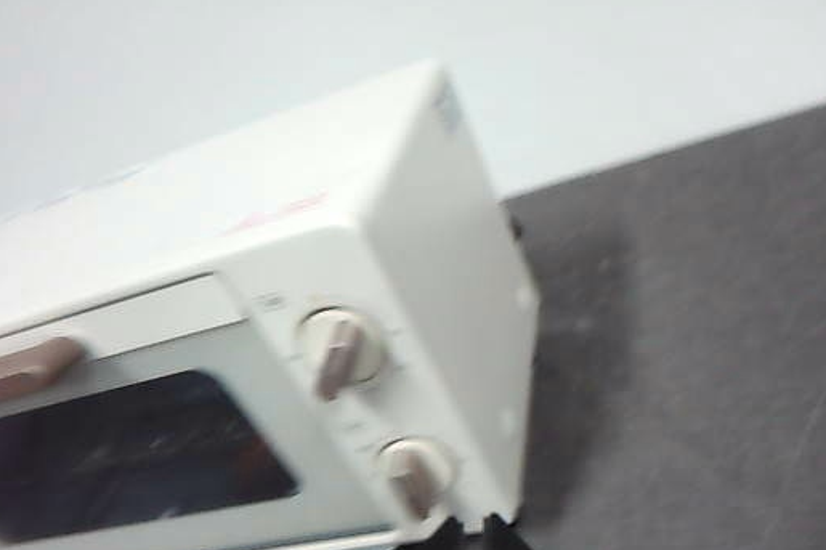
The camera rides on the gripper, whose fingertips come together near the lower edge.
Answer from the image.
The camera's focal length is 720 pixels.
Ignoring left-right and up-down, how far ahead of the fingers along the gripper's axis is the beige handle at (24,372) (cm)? 16.8 cm
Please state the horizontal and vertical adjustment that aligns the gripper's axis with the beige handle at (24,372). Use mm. 180 mm left, 37 mm down
